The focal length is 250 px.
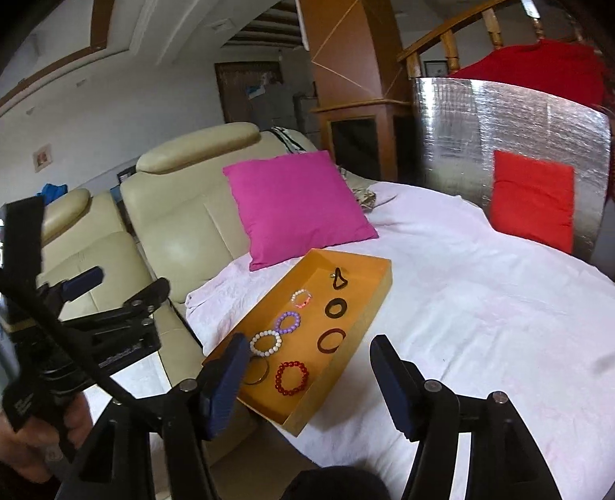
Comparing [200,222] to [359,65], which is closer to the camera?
[200,222]

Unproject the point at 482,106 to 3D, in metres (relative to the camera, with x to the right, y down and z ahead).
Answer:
(0.756, -0.652, 0.725)

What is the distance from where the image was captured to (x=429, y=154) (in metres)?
1.053

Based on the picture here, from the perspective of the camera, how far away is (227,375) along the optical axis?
9.1cm

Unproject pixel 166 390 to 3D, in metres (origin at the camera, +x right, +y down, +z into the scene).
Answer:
(-0.272, 0.262, 0.354)

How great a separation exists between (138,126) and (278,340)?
4.219 m

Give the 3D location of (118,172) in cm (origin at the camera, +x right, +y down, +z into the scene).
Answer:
(-296.1, -130.0, 285.5)

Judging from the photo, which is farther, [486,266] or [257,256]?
[257,256]

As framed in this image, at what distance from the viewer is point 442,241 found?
2.151 ft

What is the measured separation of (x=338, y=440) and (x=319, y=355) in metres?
0.153

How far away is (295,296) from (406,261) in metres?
0.290

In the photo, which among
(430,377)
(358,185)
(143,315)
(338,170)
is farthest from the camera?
(358,185)

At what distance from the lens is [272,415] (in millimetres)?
305

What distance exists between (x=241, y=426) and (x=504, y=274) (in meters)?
0.780

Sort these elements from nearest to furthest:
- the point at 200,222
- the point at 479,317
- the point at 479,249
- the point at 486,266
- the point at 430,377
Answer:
the point at 430,377
the point at 479,317
the point at 486,266
the point at 479,249
the point at 200,222

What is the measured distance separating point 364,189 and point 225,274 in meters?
0.537

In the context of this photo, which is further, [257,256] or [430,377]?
[257,256]

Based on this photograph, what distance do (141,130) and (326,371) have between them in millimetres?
4332

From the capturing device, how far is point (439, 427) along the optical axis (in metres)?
0.054

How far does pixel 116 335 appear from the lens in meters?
0.103

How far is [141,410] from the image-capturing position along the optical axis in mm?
59

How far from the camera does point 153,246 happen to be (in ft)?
2.158

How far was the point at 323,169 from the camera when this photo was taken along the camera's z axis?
78.1 centimetres
